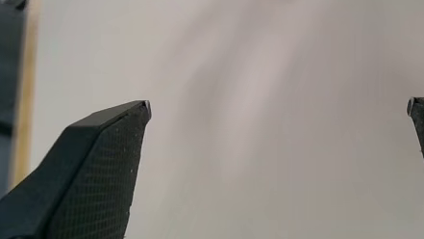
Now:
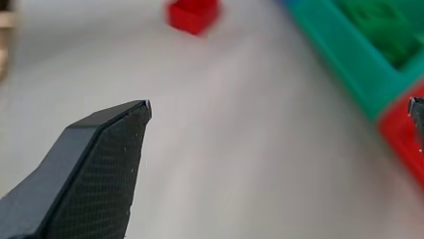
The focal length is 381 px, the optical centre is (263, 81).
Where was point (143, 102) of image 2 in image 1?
on the gripper
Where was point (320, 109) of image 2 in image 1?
out of view
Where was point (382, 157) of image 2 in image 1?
out of view
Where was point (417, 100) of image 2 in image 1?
on the gripper
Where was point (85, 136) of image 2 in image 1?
on the gripper
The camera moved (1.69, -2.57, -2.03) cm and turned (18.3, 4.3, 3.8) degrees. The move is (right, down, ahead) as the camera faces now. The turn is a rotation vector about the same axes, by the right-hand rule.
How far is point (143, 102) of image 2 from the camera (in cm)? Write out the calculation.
Match in image 1: it moves with the camera, so can't triangulate
Depth by eye: about 9.9 cm
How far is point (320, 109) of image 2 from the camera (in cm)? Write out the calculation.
Match in image 1: out of view, so can't triangulate
Depth by eye: about 24.2 cm
